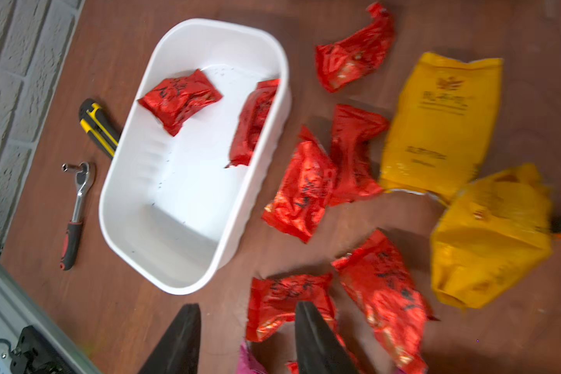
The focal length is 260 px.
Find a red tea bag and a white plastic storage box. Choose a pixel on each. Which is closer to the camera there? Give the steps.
Red tea bag: at (348, 59), depth ≈ 24.5 cm
White plastic storage box: at (175, 202), depth ≈ 33.0 cm
Compare the depths: 24.5 < 33.0
Closer: red tea bag
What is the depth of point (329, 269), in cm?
25.1
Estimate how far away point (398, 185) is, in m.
0.21
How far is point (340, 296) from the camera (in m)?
0.24
